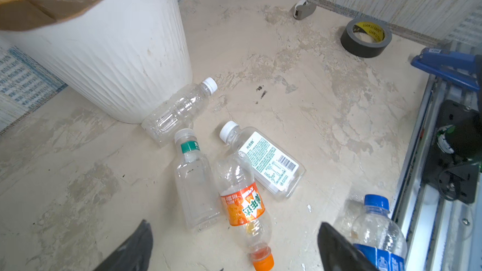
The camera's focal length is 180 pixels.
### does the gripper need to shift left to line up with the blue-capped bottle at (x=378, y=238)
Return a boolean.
false

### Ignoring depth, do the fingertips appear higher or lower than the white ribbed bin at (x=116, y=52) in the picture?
lower

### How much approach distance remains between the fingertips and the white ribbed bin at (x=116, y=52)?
approx. 19.8cm

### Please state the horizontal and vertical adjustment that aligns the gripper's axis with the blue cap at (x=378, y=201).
21.6cm right, 12.8cm down

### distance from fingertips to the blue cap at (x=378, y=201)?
approx. 28.3cm

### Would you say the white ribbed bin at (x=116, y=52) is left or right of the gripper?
left

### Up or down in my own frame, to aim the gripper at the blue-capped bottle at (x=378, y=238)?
down

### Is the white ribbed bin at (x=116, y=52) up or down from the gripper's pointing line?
up

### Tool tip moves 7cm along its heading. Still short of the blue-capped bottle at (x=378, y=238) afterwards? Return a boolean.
true

